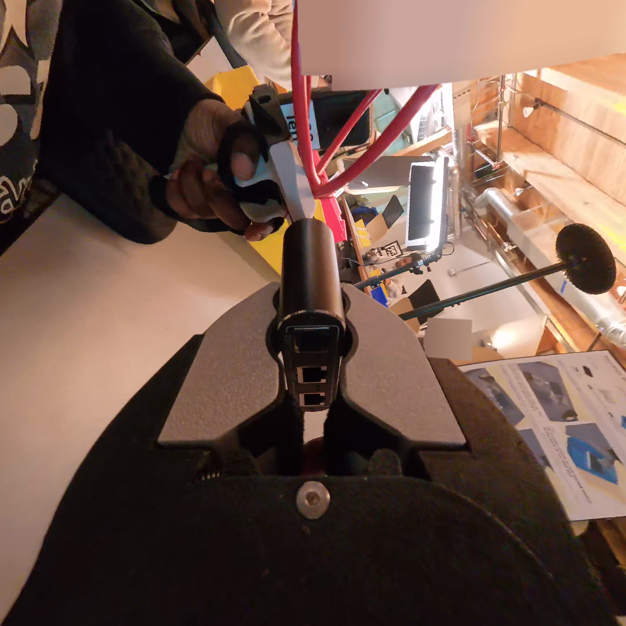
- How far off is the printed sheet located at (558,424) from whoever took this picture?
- 54.1 cm
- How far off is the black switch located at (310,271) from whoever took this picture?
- 9.7 cm
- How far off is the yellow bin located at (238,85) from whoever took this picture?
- 42.4 cm
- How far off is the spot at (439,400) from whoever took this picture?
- 7.4 cm
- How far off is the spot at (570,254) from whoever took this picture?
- 158.2 cm
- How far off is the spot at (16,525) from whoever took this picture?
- 13.5 cm
